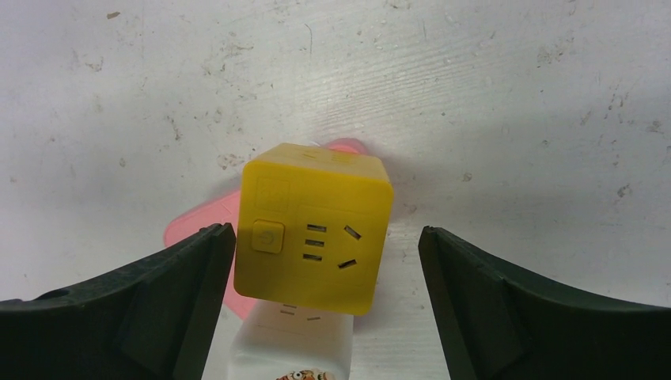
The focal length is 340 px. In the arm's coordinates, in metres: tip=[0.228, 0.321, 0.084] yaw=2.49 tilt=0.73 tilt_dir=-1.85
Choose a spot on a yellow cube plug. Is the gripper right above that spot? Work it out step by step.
Yellow cube plug: at (316, 237)
Spot straight below the gripper: (325, 231)
Offset right in the picture ≈ 0.003 m
Offset up in the picture ≈ 0.004 m
Picture right, in the arm's axes = (cos(yaw), sin(yaw)) = (cos(2.49), sin(2.49)) = (-0.795, 0.606)
Picture up, in the arm's axes = (-sin(yaw), cos(yaw)) = (-0.606, -0.795)
Move = offset right × picture right + offset up × picture up = 0.003 × (-0.795, 0.606) + 0.004 × (-0.606, -0.795) = (-0.005, -0.001) m
Goal = tip + move = (0.228, 0.321) + (-0.005, -0.001) = (0.223, 0.320) m
Length of the move = √((-0.005)² + (-0.001)²) = 0.005 m
Lined up (within 0.02 m)? 0.005 < 0.02, so yes
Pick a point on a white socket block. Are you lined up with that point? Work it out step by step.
White socket block: at (293, 340)
Spot straight below the gripper: (325, 231)
Offset right in the picture ≈ -0.014 m
Offset up in the picture ≈ -0.053 m
Picture right, in the arm's axes = (cos(yaw), sin(yaw)) = (cos(2.49), sin(2.49)) = (-0.795, 0.606)
Picture up, in the arm's axes = (-sin(yaw), cos(yaw)) = (-0.606, -0.795)
Move = offset right × picture right + offset up × picture up = -0.014 × (-0.795, 0.606) + (-0.053) × (-0.606, -0.795) = (0.043, 0.034) m
Goal = tip + move = (0.228, 0.321) + (0.043, 0.034) = (0.271, 0.355) m
Length of the move = √(0.043² + 0.034²) = 0.055 m
Lined up (within 0.02 m)? 0.055 ≥ 0.02, so no
